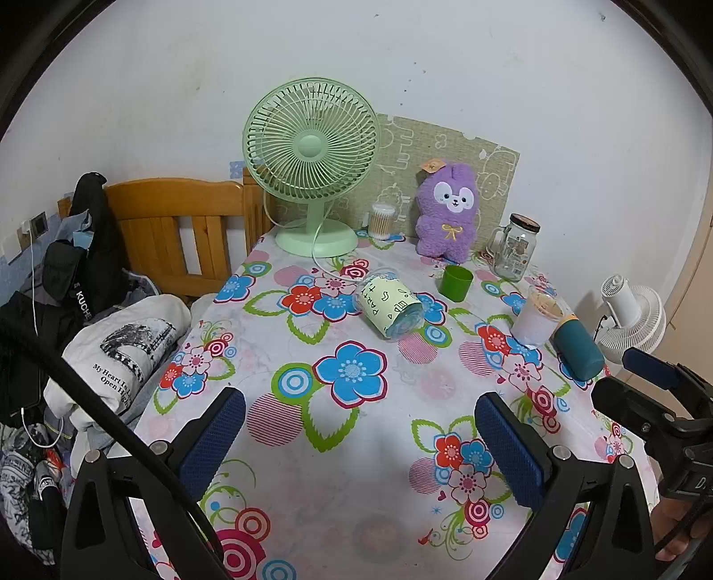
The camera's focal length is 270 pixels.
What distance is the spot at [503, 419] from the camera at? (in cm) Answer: About 8.4 cm.
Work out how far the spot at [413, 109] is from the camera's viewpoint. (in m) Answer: About 0.467 m.
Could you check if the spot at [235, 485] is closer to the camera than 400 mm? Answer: Yes.
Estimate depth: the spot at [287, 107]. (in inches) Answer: About 12.3 in.
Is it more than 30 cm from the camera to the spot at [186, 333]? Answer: Yes.
